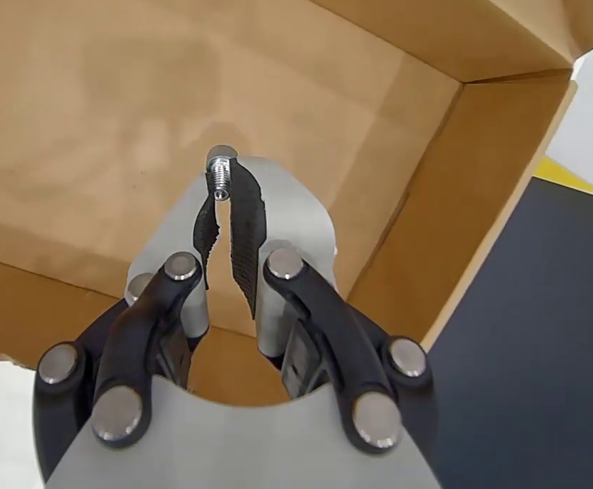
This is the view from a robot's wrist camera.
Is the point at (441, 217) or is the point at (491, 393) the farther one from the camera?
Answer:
the point at (491, 393)
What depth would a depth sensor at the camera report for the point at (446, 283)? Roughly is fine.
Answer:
18 cm
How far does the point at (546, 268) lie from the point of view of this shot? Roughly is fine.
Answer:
83 cm
